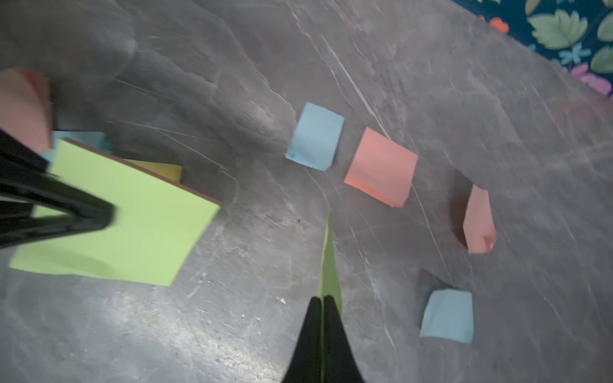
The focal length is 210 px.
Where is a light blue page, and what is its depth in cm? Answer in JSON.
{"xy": [311, 149], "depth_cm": 25.1}
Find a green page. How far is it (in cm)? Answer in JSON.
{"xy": [139, 250], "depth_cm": 12.1}
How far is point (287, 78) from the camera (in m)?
0.27
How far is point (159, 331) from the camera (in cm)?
20.4
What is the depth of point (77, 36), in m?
0.24
